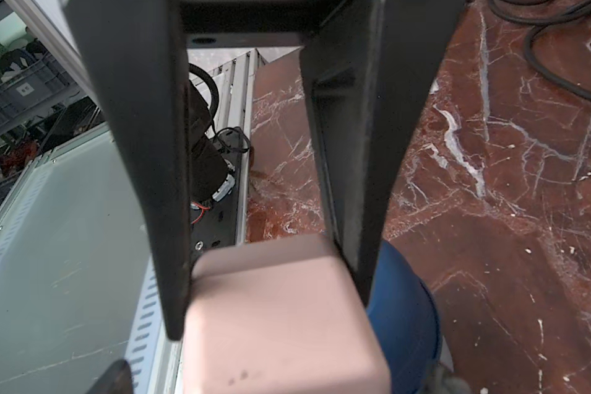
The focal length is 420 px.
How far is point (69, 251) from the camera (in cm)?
59.9
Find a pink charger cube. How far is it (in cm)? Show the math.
Location: (271, 344)
Edges: (182, 383), (375, 335)
Size in pixels = √((375 − 182)² + (383 − 335)²) = 199 px
True size ≈ 3.9 cm
Distance = focal length × true size ÷ size in pixels = 420 × 3.9 ÷ 199 = 8.2 cm
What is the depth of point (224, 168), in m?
0.503
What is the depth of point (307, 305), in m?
0.093
